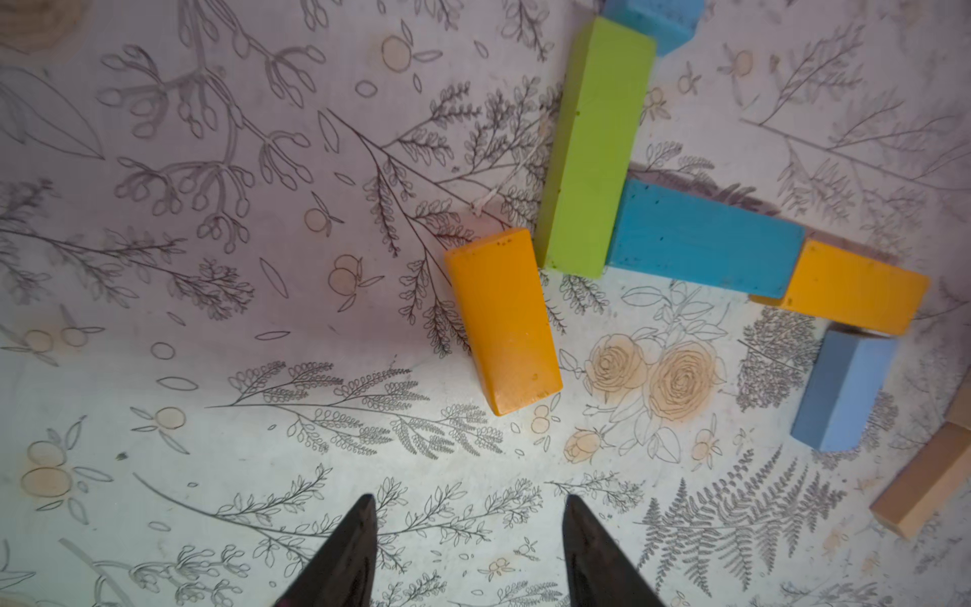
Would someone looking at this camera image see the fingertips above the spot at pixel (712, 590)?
yes
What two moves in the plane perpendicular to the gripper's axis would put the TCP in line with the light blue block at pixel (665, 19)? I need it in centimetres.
right by 6.2, up by 11.8
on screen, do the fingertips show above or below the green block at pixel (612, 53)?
below
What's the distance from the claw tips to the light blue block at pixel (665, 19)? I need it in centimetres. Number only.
15.3
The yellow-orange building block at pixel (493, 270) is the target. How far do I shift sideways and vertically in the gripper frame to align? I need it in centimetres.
right by 0.7, up by 4.9
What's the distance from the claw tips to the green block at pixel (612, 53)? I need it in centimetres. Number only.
13.8
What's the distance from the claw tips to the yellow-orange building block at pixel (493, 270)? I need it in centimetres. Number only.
6.7
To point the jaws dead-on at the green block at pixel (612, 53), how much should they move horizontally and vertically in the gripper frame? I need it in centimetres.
right by 4.5, up by 10.9
